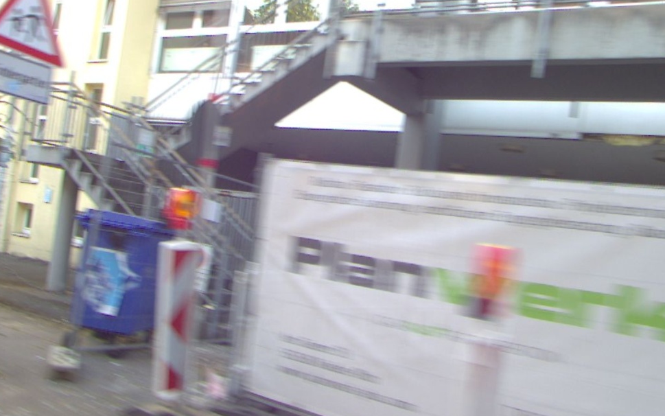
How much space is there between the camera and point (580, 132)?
10683mm

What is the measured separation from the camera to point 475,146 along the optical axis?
13192mm

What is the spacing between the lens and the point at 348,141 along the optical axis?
1480 cm

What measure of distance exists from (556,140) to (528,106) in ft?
2.28

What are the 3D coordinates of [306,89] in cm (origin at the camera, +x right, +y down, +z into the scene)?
(-41, -179, 1075)

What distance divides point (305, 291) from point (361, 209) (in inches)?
28.5

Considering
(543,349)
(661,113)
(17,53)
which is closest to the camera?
(543,349)

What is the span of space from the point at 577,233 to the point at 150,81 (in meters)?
13.4

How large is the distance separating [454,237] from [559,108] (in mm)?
7397

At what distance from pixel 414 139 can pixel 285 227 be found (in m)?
6.57

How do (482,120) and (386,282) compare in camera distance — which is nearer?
(386,282)

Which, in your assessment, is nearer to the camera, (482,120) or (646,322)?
(646,322)

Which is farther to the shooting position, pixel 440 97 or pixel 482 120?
pixel 482 120

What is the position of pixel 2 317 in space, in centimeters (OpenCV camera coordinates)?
(-389, 125, 789)

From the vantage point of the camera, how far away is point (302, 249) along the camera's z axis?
4950 millimetres

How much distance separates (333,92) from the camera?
13.0 m

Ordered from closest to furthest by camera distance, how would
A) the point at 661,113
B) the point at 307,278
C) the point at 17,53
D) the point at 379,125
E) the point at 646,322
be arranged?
the point at 646,322, the point at 307,278, the point at 17,53, the point at 661,113, the point at 379,125

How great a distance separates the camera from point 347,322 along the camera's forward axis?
4682mm

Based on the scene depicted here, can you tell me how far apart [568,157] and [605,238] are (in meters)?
9.57

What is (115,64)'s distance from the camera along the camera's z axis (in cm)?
1505

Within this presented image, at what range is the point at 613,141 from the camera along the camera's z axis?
10.5 metres

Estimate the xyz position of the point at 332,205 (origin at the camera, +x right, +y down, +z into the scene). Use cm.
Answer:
(0, -1, 480)

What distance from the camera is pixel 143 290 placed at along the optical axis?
21.8ft
